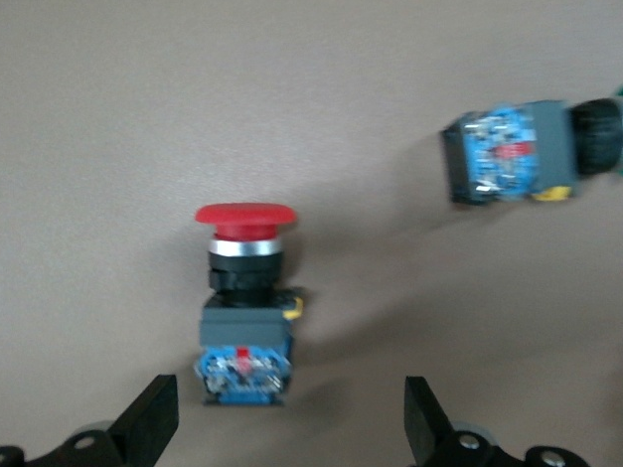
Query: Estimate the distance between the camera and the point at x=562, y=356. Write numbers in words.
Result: eighteen centimetres
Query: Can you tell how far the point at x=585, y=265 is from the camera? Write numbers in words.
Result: seventeen centimetres
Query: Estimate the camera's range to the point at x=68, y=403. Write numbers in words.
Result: eighteen centimetres
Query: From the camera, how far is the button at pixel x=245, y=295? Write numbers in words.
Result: fifteen centimetres
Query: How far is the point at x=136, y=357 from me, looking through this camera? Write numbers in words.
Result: eighteen centimetres
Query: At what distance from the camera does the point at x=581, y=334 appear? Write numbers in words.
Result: eighteen centimetres
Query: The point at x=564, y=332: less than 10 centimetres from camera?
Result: no
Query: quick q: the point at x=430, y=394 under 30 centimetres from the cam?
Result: yes
